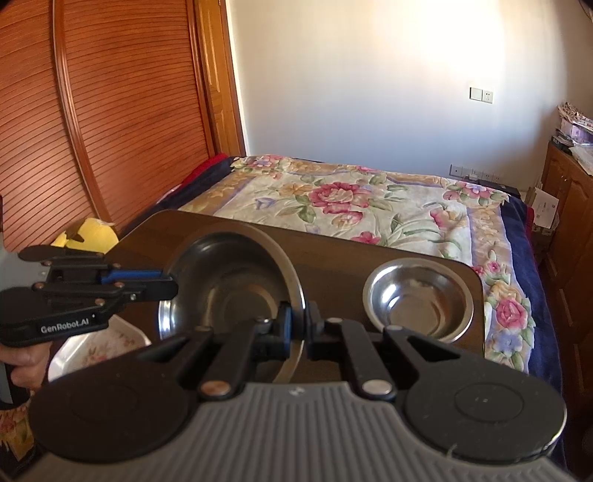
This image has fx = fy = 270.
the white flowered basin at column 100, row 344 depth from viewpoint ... 276 millimeters.
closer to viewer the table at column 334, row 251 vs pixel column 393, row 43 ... The table at column 334, row 251.
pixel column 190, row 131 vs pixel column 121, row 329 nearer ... Pixel column 121, row 329.
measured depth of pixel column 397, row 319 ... 292 millimeters.
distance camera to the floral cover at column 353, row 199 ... 1050 millimeters.
